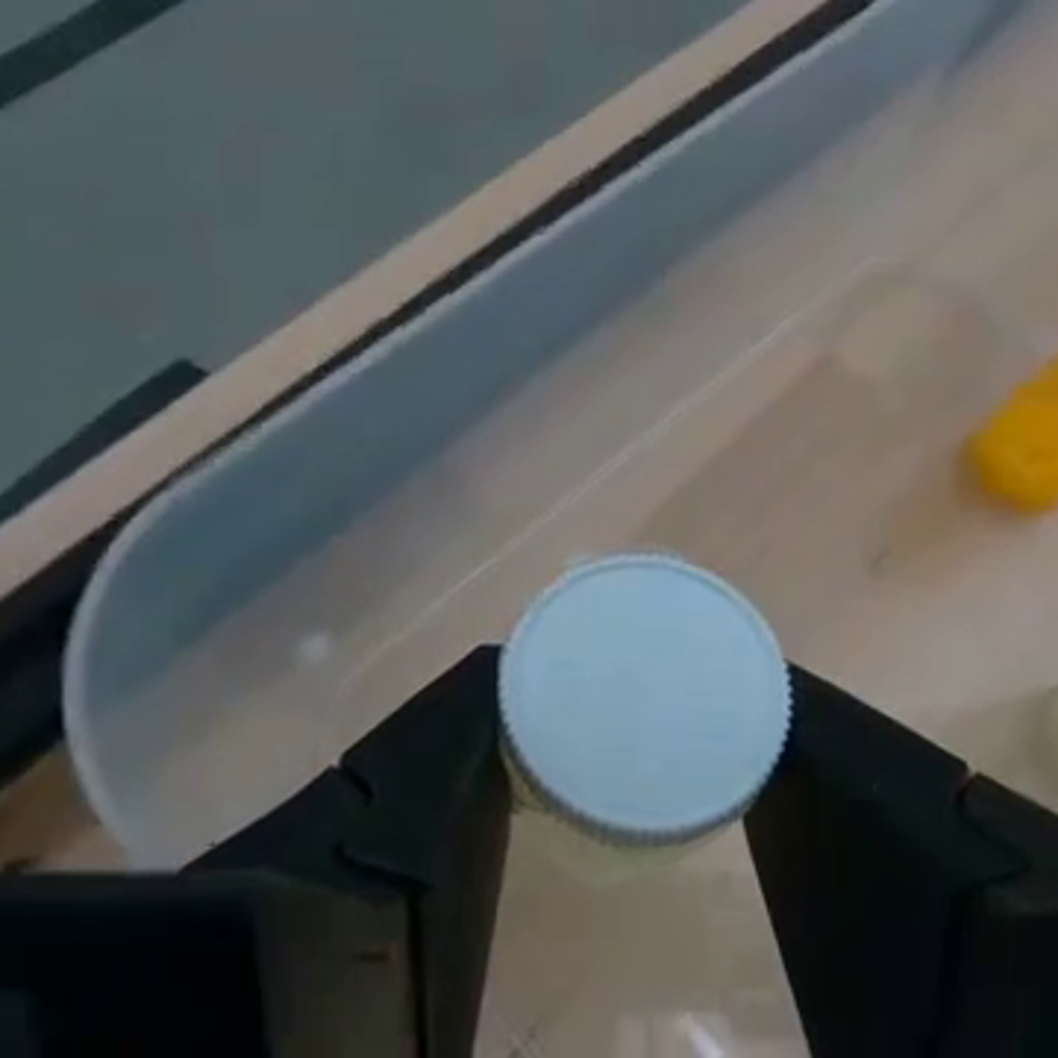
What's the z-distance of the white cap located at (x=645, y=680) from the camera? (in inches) 3.3 in, roughly.
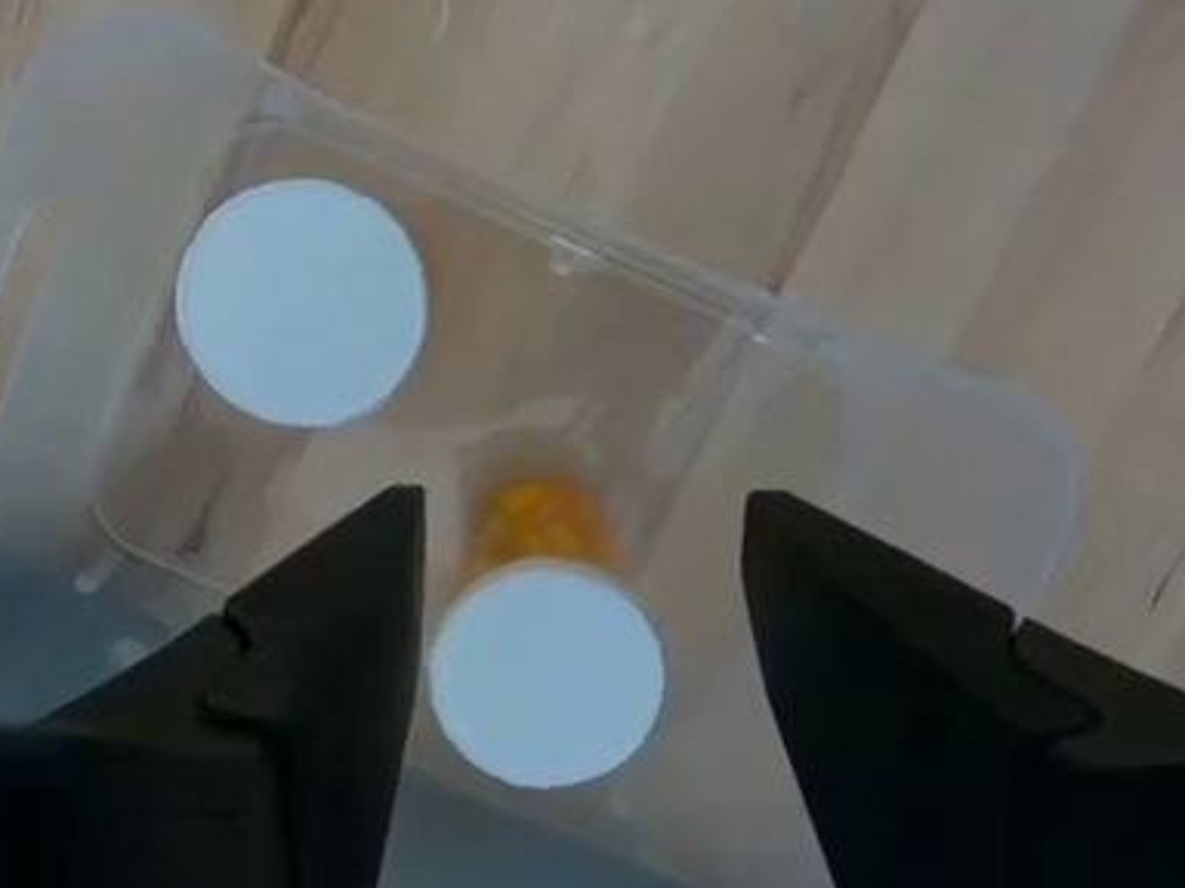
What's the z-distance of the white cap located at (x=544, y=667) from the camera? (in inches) 7.1 in, roughly.
